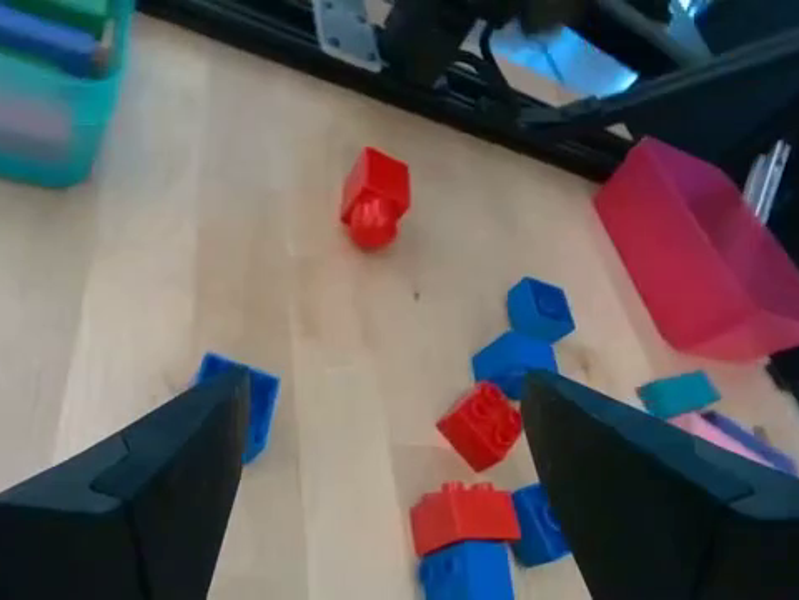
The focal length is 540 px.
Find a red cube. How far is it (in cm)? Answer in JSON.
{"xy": [480, 425], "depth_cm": 25.8}
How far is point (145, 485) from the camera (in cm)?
6.2
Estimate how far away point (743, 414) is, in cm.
41.3
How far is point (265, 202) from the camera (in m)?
0.305
